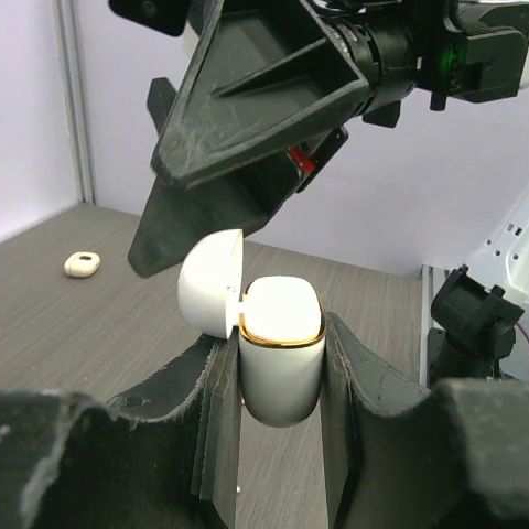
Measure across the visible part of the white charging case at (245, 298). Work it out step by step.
Actual size ~ 5.6 cm
Endpoints: (205, 238), (316, 402)
Size in pixels = sqrt((316 - 205)**2 + (402 - 238)**2) = 198 px
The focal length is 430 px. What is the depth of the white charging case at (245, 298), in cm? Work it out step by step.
Distance from the camera = focal length * actual size / size in pixels = 430 * 5.6 / 198 = 12.2 cm
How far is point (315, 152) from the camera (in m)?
0.21
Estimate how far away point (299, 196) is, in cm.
81.4
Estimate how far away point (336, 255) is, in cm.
84.9
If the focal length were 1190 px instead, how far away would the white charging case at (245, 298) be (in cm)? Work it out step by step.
Distance from the camera = focal length * actual size / size in pixels = 1190 * 5.6 / 198 = 33.7 cm
